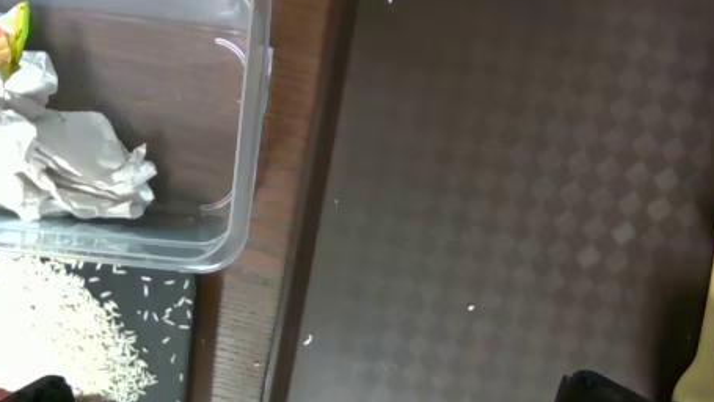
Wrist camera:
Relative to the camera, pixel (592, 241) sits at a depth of 13 in.
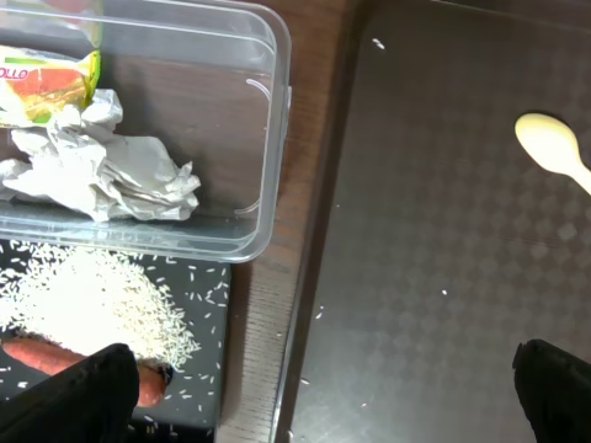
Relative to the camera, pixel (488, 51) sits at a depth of 11 in.
